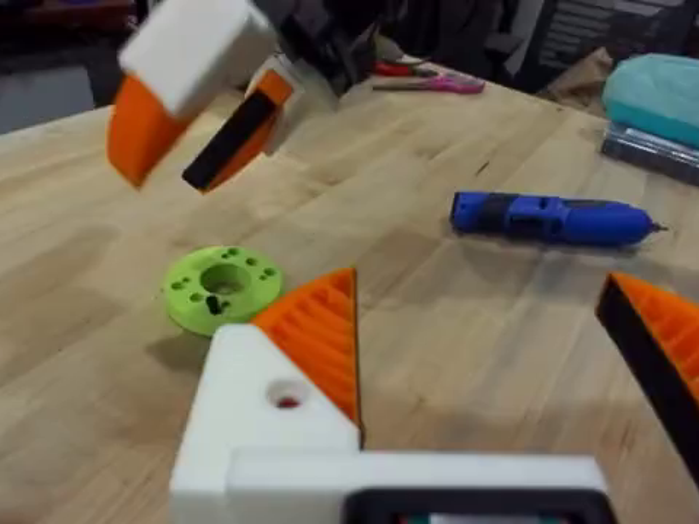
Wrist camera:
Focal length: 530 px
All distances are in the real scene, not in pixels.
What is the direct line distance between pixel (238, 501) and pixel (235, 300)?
A straight line from pixel (238, 501) to pixel (235, 300) would be 296 mm long.

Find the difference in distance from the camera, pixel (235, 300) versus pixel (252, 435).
Seen from the camera, pixel (235, 300) lies further off than pixel (252, 435) by about 280 mm.

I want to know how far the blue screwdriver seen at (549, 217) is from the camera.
The distance between the lens and the blue screwdriver seen at (549, 217) is 517 mm.

